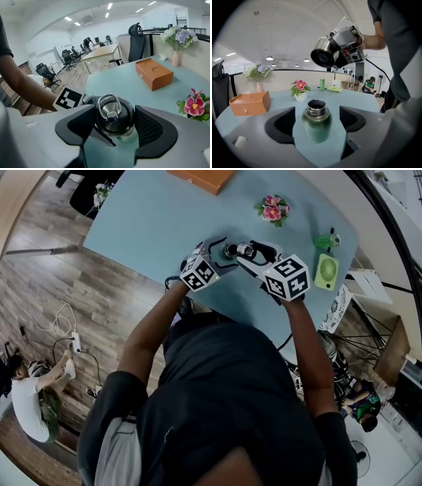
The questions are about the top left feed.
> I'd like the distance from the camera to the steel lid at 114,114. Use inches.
Close to 4 in.
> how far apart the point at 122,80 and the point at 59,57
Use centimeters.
491 cm or so.
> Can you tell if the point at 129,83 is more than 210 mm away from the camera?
Yes
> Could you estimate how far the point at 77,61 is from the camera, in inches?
Approximately 182 in.
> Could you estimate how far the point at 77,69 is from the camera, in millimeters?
The point at 77,69 sits about 3552 mm away.
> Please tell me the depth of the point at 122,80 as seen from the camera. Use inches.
Around 20 in.
